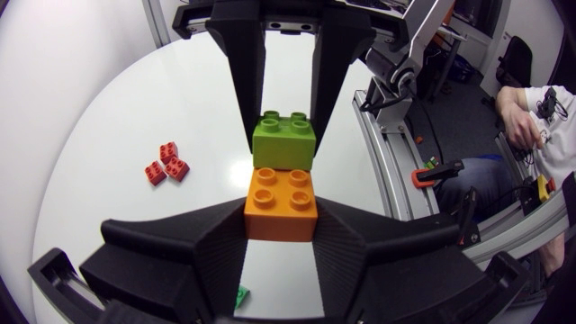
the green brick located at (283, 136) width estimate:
1.2 in
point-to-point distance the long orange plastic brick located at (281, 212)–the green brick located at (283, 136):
1.4 in
